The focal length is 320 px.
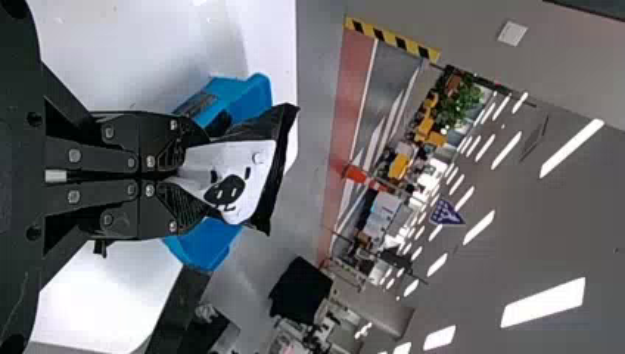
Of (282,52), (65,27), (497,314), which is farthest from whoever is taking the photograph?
(497,314)

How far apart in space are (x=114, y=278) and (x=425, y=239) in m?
8.521

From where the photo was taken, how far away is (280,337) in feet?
20.281

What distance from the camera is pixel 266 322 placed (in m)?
5.473

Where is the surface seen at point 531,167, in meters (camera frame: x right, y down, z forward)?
(3.463, -0.133, 5.015)

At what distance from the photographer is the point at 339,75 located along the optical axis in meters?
3.083

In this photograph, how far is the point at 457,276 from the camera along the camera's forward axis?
18.002ft

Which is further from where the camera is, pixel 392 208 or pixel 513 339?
pixel 392 208

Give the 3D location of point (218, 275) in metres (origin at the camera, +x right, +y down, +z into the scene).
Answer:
(-0.854, 0.904, 2.893)

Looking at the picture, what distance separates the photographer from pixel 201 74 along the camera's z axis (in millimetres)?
434

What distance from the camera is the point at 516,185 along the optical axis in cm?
520.1

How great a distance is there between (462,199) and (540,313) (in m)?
4.883

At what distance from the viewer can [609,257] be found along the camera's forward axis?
2.564m

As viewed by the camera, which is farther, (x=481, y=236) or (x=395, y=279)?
(x=395, y=279)

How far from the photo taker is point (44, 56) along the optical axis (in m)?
0.270

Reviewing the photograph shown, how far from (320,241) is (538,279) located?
11.814ft

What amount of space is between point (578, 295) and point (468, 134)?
778.1 cm
